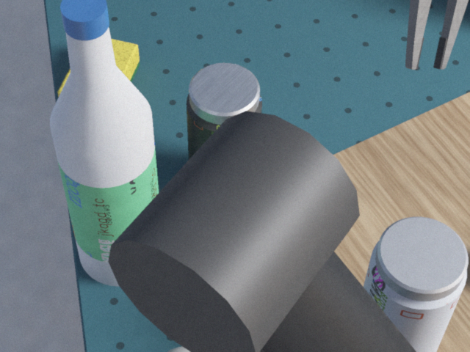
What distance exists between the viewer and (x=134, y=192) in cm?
73.1

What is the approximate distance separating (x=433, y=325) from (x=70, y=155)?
29.6cm

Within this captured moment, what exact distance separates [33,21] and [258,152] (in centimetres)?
156.9

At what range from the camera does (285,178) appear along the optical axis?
14.81 inches

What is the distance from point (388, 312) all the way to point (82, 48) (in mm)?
291

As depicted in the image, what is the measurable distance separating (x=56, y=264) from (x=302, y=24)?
0.700 meters

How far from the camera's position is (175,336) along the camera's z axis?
0.405 m

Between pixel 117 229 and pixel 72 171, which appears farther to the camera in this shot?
pixel 117 229

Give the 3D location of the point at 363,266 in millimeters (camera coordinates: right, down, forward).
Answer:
(116, 81, 848)

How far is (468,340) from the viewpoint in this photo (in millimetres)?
806

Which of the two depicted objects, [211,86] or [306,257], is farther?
[211,86]

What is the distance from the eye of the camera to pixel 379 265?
26.79 inches

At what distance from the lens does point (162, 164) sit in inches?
35.98

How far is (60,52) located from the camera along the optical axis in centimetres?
99.9

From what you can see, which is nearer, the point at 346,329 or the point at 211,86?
the point at 346,329

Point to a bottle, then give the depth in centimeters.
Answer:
(100,139), 67.6 centimeters

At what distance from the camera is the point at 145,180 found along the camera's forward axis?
2.402ft

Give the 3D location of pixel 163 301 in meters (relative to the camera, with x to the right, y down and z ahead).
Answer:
(-0.029, 0.052, 0.387)
